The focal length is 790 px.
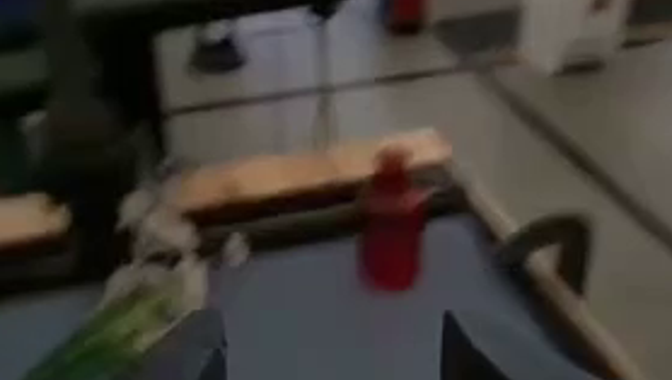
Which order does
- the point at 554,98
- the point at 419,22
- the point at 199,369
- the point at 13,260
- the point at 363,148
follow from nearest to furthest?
the point at 199,369 < the point at 13,260 < the point at 363,148 < the point at 554,98 < the point at 419,22

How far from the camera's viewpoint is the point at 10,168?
97.9cm

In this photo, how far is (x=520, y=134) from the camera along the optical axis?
2.753 metres

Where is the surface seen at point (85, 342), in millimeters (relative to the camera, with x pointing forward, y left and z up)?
(636, 209, -127)

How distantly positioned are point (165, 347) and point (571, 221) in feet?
2.290

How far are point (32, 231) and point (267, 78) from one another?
7.731 feet

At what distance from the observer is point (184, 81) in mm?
3093

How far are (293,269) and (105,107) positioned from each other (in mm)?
232

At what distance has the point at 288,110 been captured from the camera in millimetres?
2859

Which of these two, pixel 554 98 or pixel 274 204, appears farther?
pixel 554 98

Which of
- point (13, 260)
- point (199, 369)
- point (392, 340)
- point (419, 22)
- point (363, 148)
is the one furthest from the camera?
point (419, 22)

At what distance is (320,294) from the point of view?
71.9 centimetres

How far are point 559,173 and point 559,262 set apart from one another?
6.055 ft

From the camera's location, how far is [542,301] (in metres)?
0.694

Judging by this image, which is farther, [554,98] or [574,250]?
[554,98]

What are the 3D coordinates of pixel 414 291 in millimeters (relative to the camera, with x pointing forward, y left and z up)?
(722, -69, -92)

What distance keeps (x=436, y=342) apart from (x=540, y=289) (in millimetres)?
109

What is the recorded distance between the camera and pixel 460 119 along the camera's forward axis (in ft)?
9.334

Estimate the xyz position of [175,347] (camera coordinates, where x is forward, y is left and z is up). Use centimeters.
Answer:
(8.9, 1.9, -1.8)

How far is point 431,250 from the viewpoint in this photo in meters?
0.775

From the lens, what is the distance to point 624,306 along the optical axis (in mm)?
2013

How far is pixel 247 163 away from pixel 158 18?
0.840 ft

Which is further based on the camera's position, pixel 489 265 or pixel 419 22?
pixel 419 22
